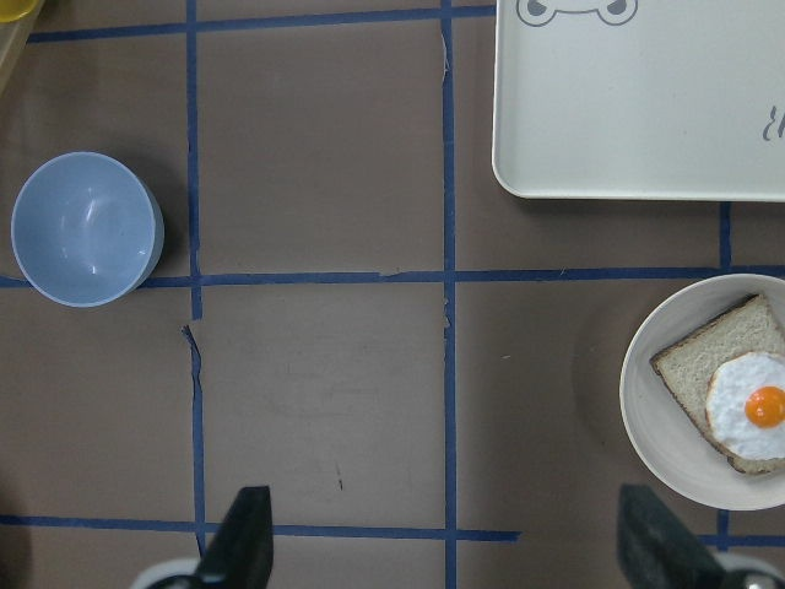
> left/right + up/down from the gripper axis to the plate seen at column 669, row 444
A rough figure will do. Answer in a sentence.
The alignment correction needed for the plate seen at column 669, row 444 in gripper coordinates is 23 centimeters to the right and 11 centimeters down.
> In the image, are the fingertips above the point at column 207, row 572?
Yes.
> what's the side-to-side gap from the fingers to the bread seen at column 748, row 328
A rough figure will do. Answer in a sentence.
The left-right offset of the bread seen at column 748, row 328 with respect to the end effector is 28 centimeters to the right.
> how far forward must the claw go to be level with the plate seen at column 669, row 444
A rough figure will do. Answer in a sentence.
Counting only the direction the gripper points, the plate seen at column 669, row 444 is ahead of the jaw tips by 33 centimeters.
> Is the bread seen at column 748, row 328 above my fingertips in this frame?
Yes.
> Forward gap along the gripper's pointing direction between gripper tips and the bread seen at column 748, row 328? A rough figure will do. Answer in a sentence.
The axial distance from the jaws to the bread seen at column 748, row 328 is 32 centimeters.
